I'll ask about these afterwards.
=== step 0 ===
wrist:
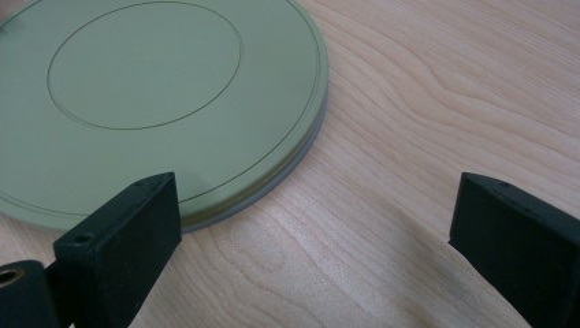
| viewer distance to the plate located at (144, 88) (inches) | 4 |
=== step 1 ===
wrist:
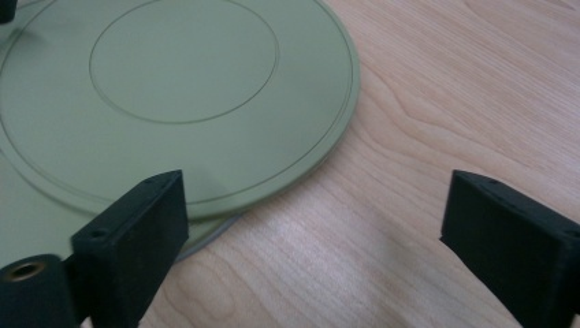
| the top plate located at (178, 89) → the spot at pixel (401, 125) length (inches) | 4 |
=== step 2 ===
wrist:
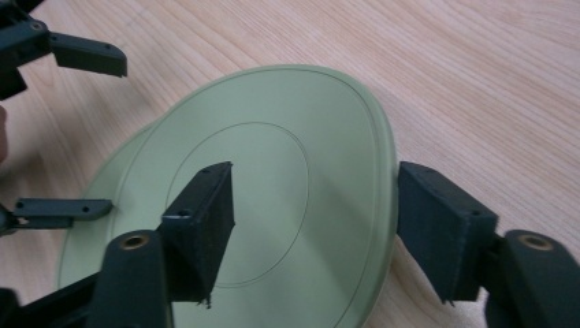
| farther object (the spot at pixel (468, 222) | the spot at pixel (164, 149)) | spot at pixel (164, 149) |
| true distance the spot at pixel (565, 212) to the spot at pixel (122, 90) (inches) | 11 |
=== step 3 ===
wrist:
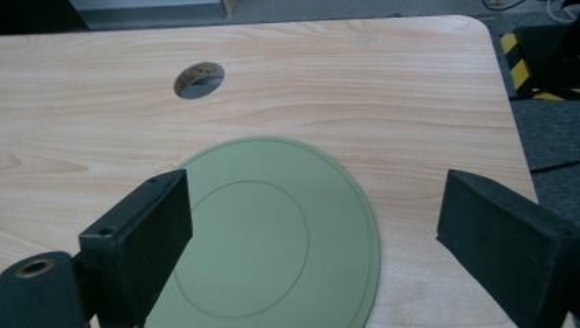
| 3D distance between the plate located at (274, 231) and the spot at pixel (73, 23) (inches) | 61 |
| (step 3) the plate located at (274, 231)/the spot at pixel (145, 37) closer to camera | plate located at (274, 231) |
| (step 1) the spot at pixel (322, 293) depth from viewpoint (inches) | 4 |
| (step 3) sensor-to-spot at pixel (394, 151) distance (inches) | 8 |
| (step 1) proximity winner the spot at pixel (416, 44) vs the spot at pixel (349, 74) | spot at pixel (349, 74) |
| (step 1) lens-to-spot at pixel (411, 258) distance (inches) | 4 |
